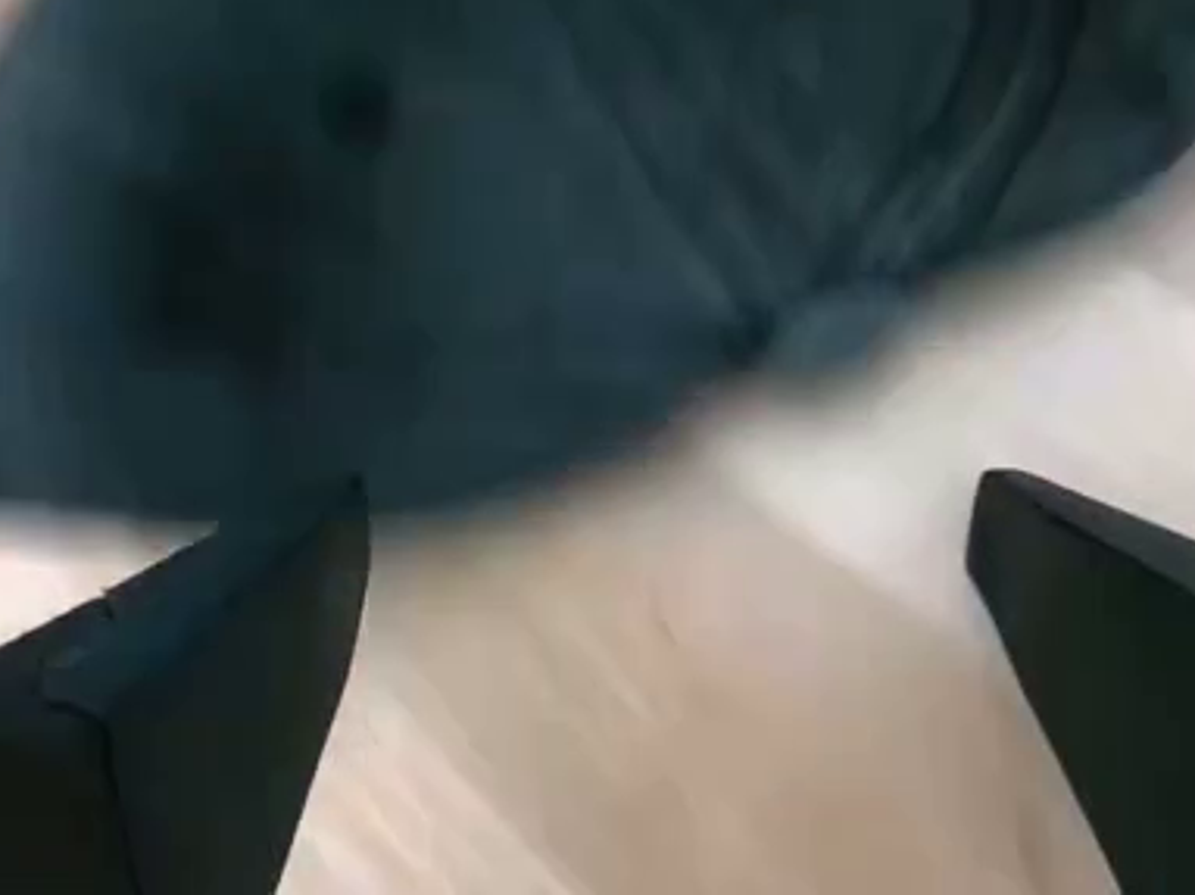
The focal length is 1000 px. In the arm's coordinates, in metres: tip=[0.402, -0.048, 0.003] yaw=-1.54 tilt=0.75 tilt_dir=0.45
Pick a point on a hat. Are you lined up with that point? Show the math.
Hat: pixel (631, 116)
Going straight down, the gripper lands at: (671, 508)
Gap right in the image ≈ -0.003 m
Gap up in the image ≈ 0.050 m
Image right, in the arm's axes = (cos(yaw), sin(yaw)) = (cos(-1.54), sin(-1.54)) = (0.031, -1.000)
Image up, in the arm's axes = (-sin(yaw), cos(yaw)) = (1.000, 0.031)
Move = gap right × image right + gap up × image up = -0.003 × (0.031, -1.000) + 0.050 × (1.000, 0.031) = (0.050, 0.005) m
Target = tip + move = (0.402, -0.048) + (0.050, 0.005) = (0.452, -0.043) m
Distance to move = √(0.050² + 0.005²) = 0.050 m
Lined up (within 0.02 m)? 0.050 ≥ 0.02, so no
